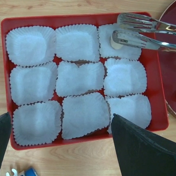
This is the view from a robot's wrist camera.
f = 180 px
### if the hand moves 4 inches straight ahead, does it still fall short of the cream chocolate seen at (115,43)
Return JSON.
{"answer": true}

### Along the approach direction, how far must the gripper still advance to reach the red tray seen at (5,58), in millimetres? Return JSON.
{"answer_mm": 142}

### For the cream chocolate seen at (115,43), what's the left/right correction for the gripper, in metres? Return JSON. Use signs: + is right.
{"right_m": 0.098}

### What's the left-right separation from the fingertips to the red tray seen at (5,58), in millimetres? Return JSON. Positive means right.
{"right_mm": -91}

